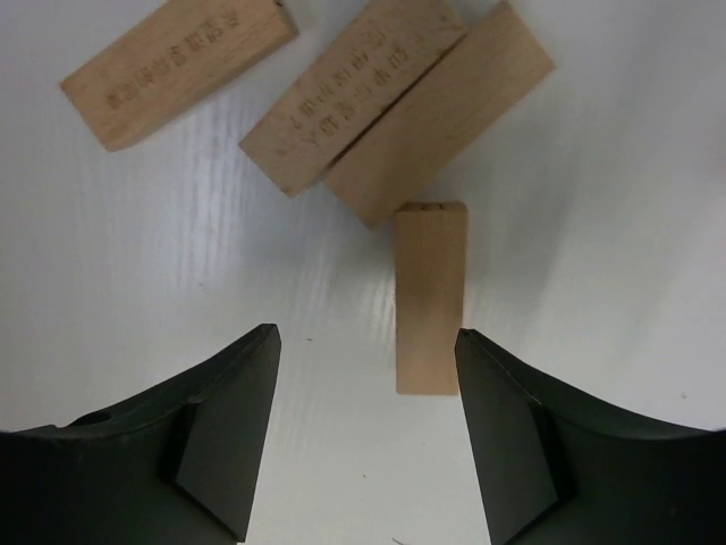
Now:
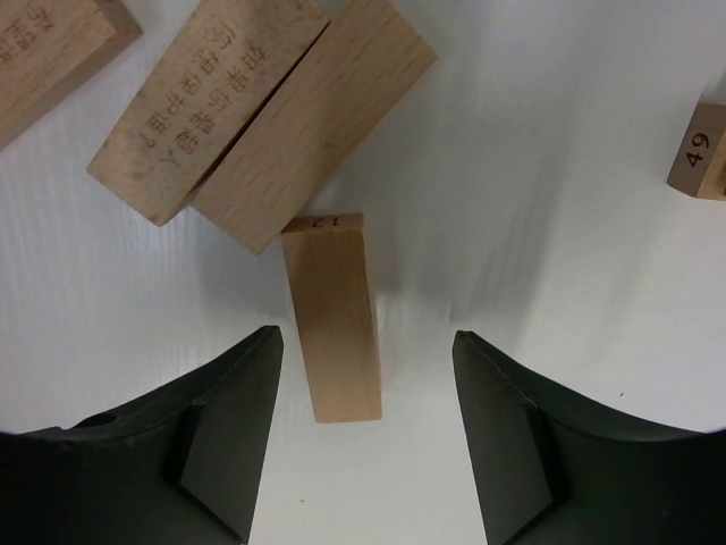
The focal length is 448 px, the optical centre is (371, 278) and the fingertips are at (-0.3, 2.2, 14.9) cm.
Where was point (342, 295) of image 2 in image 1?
[439, 274]
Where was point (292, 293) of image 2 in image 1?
[396, 269]
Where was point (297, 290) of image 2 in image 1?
[401, 266]
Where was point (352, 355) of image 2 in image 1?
[440, 332]
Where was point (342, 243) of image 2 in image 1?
[446, 225]
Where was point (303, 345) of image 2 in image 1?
[397, 319]
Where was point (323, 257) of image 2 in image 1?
[428, 237]
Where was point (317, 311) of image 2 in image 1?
[414, 288]
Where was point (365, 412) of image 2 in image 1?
[445, 387]
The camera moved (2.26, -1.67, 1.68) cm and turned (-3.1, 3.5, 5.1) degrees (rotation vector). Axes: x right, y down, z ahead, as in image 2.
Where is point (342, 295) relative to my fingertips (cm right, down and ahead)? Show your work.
In image 1: (439, 274)
Lens distortion: small
With the camera's turn undone = (439, 274) rotated by (3.1, -3.5, -5.1) degrees = (410, 245)
Parallax in x = 410 - 342 = 68 px
Pixels from centre = 410 - 371 = 39 px
Depth = (focal length * move right - pixels from centre * move ahead) / parallax = (448 * 2.26 - 39 * 1.68) / 68 = (1012.48 - 65.52) / 68 = 946.96 / 68 = 13.9 cm
Right of the camera = (x - centre x) * depth / focal length = (342 - 371) * 13.9 / 448 = -0.9 cm
Down from the camera = (y - centre y) * depth / focal length = (295 - 278) * 13.9 / 448 = 0.5 cm
From the fingertips = (right, down, depth) - fingertips = (-0.9, 0.5, 13.9) - (-0.3, 2.2, 14.9) = (-0.6, -1.7, -1.0) cm
Between the fingers? no
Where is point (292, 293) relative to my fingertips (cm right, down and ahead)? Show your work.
In image 1: (396, 269)
Lens distortion: small
With the camera's turn undone = (396, 269) rotated by (3.1, -3.5, -5.1) degrees = (367, 244)
Parallax in x = 367 - 292 = 75 px
Pixels from centre = 367 - 371 = -4 px
Depth = (focal length * move right - pixels from centre * move ahead) / parallax = (448 * 2.26 - (-4) * 1.68) / 75 = (1012.48 - (-6.72)) / 75 = 1019.2 / 75 = 13.6 cm
Right of the camera = (x - centre x) * depth / focal length = (292 - 371) * 13.6 / 448 = -2.4 cm
Down from the camera = (y - centre y) * depth / focal length = (293 - 278) * 13.6 / 448 = 0.5 cm
From the fingertips = (right, down, depth) - fingertips = (-2.4, 0.5, 13.6) - (-0.3, 2.2, 14.9) = (-2.1, -1.7, -1.3) cm
Between the fingers? no
